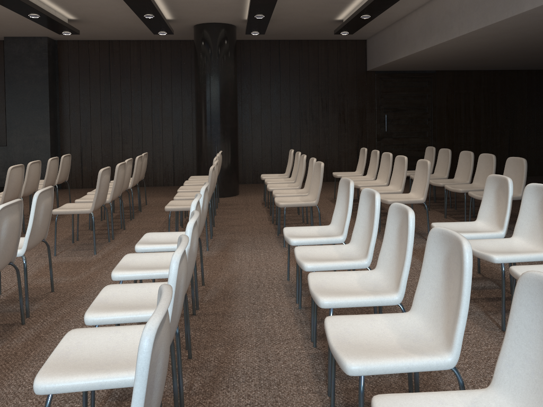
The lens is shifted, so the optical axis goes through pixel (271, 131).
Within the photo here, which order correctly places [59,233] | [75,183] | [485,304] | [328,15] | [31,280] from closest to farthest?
[485,304] < [31,280] < [59,233] < [328,15] < [75,183]

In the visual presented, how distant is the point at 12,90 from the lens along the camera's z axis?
9.36m

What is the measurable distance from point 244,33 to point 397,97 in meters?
3.77

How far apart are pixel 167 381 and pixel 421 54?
6.72 metres

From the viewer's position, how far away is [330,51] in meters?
10.3

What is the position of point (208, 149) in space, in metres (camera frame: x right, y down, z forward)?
(-1.13, 0.32, 8.39)

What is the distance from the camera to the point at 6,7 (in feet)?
19.9

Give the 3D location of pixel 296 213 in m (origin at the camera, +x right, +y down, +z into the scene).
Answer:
(0.37, 1.21, 6.86)

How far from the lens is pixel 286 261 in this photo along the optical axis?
14.9 ft

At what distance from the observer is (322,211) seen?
703 centimetres

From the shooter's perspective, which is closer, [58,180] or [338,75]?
[58,180]

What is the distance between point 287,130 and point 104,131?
3930mm

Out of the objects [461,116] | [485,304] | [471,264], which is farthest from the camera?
[461,116]

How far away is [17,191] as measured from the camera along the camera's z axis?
563 cm

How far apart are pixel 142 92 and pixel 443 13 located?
625cm

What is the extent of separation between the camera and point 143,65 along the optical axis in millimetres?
9958

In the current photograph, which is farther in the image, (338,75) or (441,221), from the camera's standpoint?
(338,75)

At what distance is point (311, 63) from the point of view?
10258 mm

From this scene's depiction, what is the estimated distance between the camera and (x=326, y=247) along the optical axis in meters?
3.31

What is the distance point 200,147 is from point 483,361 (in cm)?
644

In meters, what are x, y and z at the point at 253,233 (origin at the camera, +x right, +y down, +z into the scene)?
(-0.22, 1.25, 5.70)

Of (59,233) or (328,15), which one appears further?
(328,15)

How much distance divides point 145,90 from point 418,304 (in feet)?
28.5
